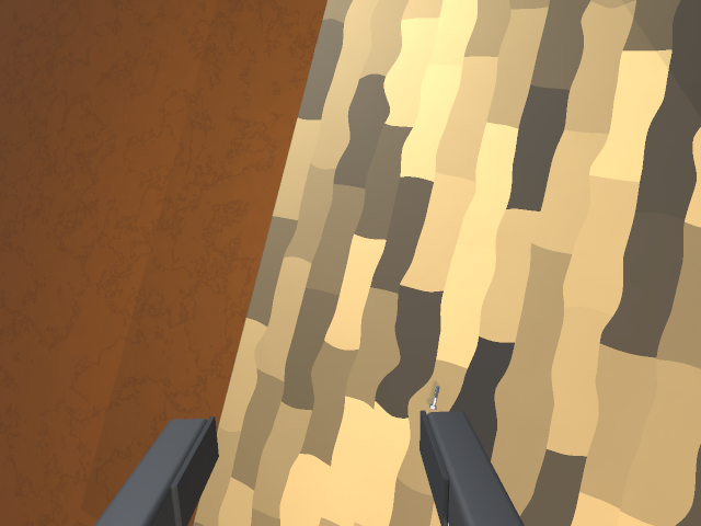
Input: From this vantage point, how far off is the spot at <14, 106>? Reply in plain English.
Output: It's 1.988 m away.
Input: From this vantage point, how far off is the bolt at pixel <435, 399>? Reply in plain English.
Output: It's 0.380 m away.
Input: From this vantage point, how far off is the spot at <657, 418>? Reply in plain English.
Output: It's 0.327 m away.
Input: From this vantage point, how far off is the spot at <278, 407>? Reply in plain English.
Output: It's 0.437 m away.
